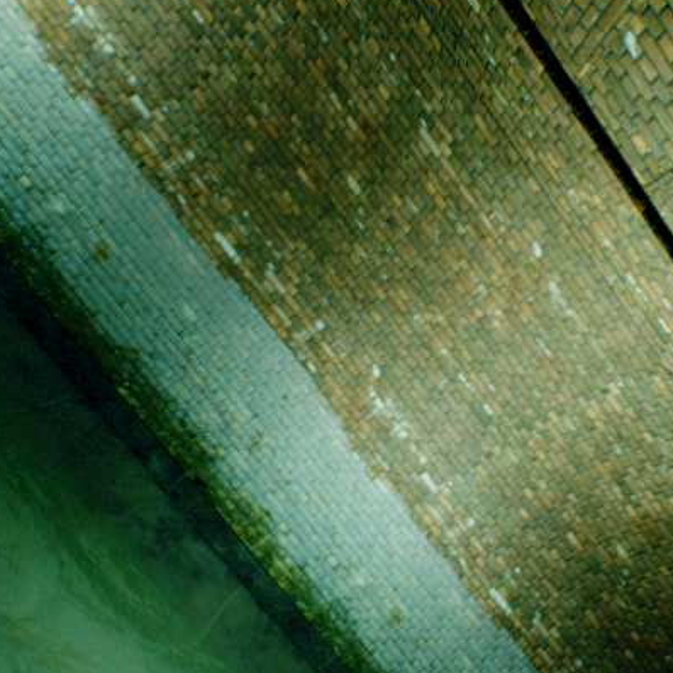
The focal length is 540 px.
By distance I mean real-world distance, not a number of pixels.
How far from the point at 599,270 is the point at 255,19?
4.20 m

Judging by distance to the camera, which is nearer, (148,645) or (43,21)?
(148,645)

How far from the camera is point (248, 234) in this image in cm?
622

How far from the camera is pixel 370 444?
597 cm

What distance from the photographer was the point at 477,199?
17.2 feet

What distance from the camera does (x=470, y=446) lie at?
5.90m

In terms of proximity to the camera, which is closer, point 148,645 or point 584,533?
point 148,645

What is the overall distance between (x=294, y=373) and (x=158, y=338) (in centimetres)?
144

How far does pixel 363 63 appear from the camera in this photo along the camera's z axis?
5513 millimetres

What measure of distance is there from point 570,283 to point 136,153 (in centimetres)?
463

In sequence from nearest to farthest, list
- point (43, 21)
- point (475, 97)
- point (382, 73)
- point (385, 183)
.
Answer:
point (475, 97) < point (382, 73) < point (385, 183) < point (43, 21)

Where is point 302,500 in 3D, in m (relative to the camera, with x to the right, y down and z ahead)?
(-0.35, 1.83, 5.87)

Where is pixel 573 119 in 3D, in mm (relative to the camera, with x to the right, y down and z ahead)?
(1646, -1466, 3765)

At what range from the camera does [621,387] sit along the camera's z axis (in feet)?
16.2

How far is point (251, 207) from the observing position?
20.5 feet

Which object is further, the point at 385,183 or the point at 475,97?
the point at 385,183

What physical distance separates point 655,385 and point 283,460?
385 cm

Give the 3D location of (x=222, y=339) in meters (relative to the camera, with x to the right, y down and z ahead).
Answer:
(-1.17, 0.08, 6.09)

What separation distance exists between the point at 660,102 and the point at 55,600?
500 cm

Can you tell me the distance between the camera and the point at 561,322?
5.13 meters

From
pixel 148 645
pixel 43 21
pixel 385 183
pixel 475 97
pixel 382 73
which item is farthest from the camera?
pixel 43 21

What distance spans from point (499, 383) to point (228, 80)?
424cm

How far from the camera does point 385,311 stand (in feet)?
19.8
